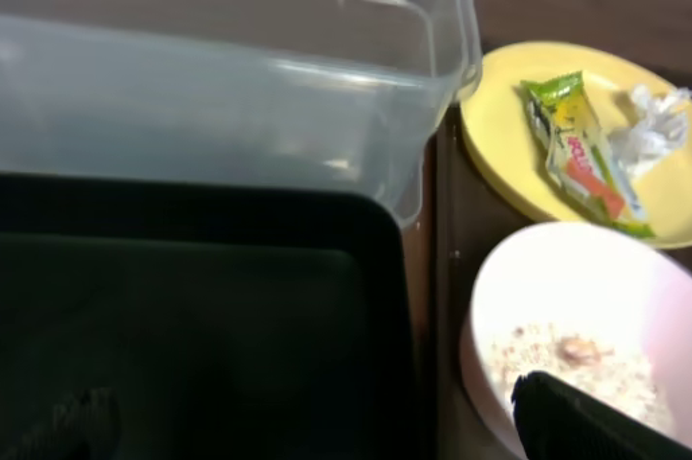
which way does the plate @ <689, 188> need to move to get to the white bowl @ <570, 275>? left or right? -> Left
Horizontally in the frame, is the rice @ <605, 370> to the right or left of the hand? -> Right
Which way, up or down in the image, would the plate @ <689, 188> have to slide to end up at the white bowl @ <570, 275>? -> Down
